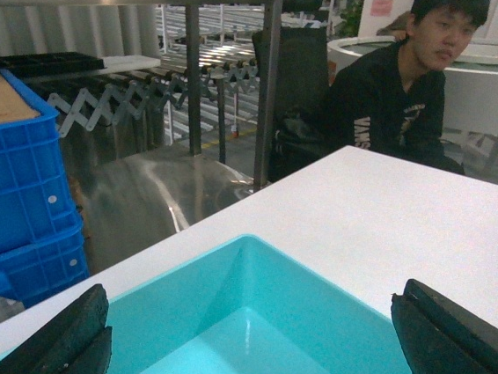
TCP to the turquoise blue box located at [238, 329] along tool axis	7.7 inches.
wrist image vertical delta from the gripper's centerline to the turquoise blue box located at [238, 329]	Down by 9.7 inches.
